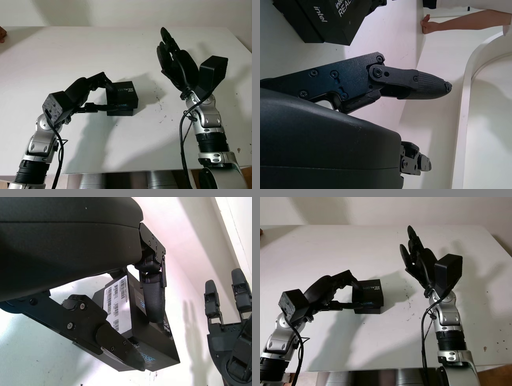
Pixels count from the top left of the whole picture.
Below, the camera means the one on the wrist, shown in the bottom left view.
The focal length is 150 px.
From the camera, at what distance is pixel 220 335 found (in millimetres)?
280

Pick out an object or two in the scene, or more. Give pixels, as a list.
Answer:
- lid (136, 315)
